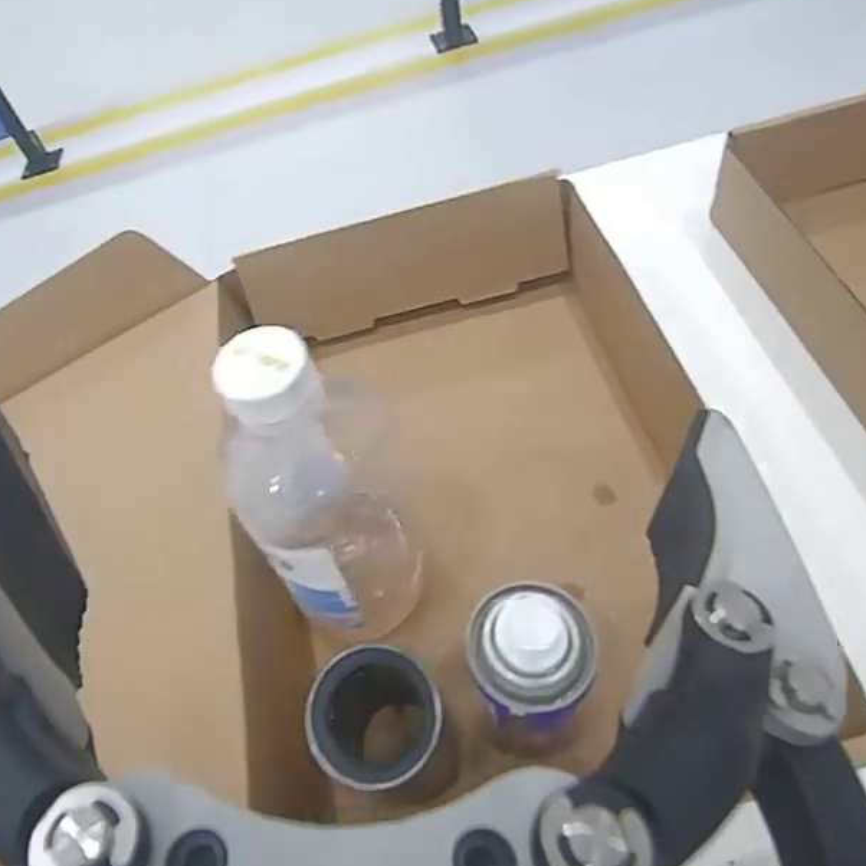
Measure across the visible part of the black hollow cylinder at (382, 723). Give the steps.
Real size: about 5.3 cm
Edges: (305, 723), (452, 723)
Size in pixels = 452 - 305 = 147 px
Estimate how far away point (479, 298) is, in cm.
44.6
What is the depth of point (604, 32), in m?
2.06
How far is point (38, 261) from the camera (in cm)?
200.6
